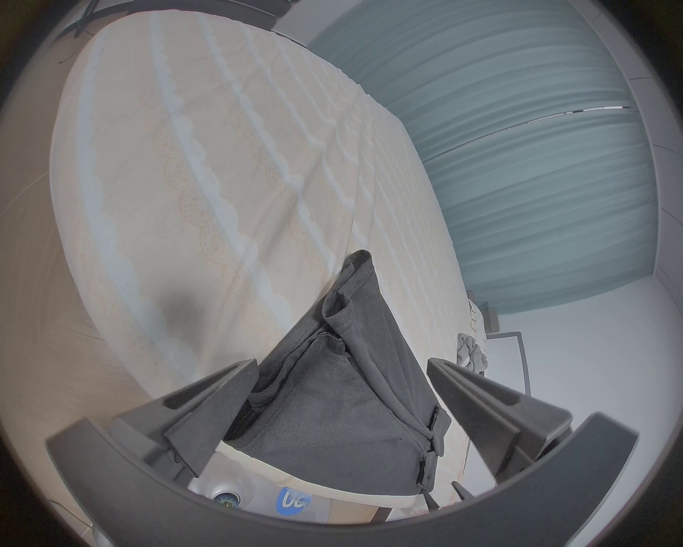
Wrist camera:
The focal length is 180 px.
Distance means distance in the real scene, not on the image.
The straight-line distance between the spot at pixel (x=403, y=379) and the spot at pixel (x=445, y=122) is 167 cm.
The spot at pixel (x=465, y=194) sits 122 cm from the camera.
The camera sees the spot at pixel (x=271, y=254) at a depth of 14 cm.
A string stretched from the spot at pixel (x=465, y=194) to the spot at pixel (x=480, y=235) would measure 36 cm.
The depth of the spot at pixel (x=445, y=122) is 102 cm.
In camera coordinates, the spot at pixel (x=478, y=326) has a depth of 119 cm.
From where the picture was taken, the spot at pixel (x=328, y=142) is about 23 cm away.
